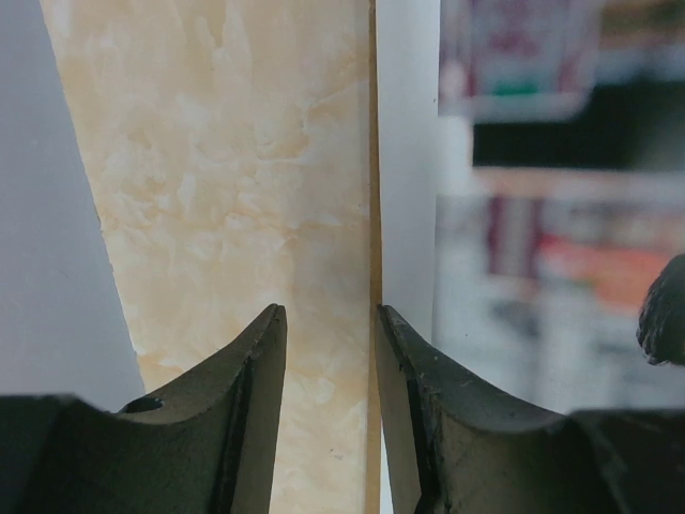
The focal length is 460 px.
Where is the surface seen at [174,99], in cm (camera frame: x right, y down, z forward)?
(-6.1, -5.7, 16.6)

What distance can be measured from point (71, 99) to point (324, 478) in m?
0.19

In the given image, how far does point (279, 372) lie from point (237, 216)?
6.7cm

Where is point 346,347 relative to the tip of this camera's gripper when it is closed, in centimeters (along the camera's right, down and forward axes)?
(0.5, 1.3, 1.9)

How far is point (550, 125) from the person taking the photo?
0.388ft

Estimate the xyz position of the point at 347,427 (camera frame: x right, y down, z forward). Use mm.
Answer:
(2, 67, 180)

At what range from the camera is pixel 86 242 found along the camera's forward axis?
0.23m

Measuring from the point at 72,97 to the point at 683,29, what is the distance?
205 millimetres

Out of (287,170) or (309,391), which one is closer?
(287,170)

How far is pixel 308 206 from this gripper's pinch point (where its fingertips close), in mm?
38

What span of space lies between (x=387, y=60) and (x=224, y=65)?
0.189 ft

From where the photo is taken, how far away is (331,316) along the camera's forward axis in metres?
0.17

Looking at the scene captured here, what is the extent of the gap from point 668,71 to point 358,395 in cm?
13.4

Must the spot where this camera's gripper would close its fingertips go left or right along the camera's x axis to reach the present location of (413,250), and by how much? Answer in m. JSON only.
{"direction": "right", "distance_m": 0.026}

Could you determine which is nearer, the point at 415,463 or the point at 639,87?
the point at 415,463

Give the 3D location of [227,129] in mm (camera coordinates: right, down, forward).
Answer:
(-40, -45, 160)

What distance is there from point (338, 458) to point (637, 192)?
0.14 meters

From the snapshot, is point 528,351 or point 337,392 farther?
point 337,392

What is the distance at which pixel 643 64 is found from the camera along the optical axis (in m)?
0.11

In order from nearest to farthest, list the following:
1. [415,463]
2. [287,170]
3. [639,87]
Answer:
[415,463]
[639,87]
[287,170]

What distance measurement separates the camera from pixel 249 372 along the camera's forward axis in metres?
0.09

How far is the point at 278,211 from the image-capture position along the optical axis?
0.531 ft

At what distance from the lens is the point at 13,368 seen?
23.2cm

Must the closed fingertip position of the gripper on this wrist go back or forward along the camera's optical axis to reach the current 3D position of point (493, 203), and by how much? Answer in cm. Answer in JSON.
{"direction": "back", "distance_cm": 1.9}

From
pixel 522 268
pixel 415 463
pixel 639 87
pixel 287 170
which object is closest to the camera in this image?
pixel 415 463

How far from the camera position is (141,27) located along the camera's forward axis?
0.16m

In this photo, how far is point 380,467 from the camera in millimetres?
179
